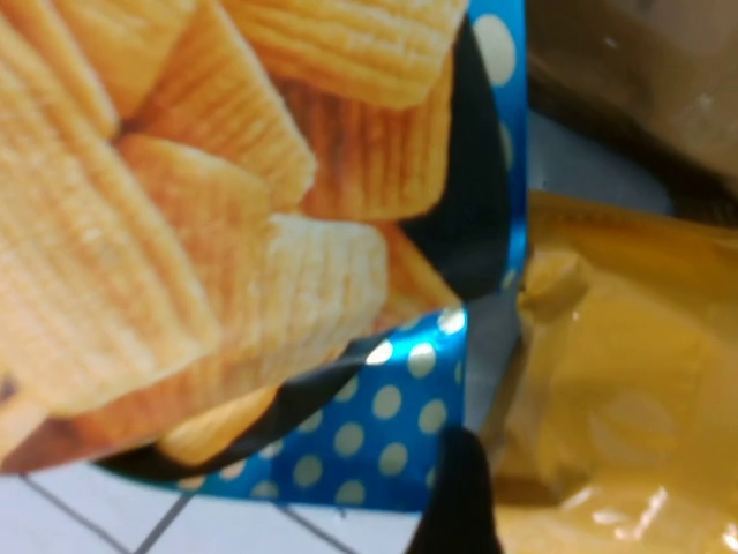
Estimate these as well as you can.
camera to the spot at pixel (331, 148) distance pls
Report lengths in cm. ~9.8 cm
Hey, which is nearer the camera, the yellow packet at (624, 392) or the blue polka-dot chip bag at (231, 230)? the blue polka-dot chip bag
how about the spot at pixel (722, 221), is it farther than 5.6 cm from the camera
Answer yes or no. yes
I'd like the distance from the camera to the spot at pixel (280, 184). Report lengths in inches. ~3.9 in
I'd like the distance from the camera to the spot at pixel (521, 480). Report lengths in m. ~0.132 m
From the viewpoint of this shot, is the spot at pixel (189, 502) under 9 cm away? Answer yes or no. no
